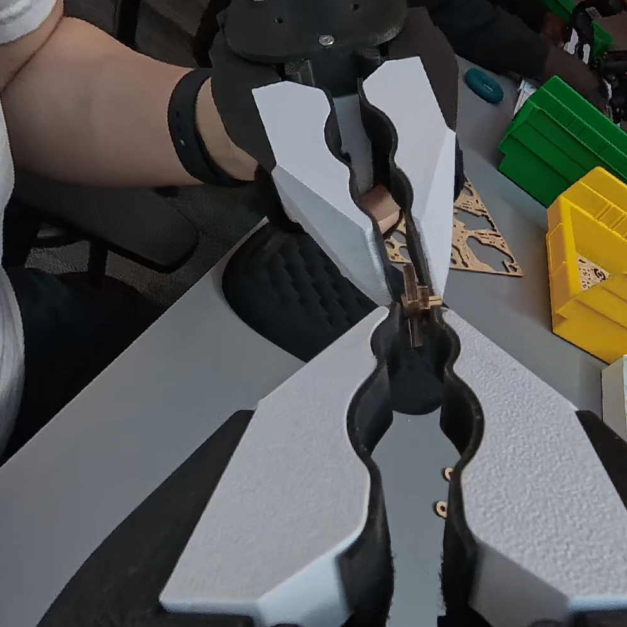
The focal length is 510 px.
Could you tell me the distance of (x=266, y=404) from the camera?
10.0 centimetres

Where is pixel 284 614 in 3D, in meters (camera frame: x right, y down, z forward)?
(-0.003, 0.038, 0.063)

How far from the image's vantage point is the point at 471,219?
57.0 cm

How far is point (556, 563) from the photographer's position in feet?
0.20

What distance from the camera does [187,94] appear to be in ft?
1.13

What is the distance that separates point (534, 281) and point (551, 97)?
42.1cm

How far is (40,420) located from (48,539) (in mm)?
175

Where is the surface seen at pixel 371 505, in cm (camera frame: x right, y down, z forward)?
(0.9, 2.9, 7.4)

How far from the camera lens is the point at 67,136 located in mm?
388

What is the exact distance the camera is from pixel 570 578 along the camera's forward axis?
58 mm

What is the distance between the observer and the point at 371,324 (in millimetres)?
121

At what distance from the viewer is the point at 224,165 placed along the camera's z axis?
0.35 m

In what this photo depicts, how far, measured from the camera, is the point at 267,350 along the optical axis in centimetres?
35.2

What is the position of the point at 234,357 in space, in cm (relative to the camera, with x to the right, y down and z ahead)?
(-4.4, 3.0, 33.9)
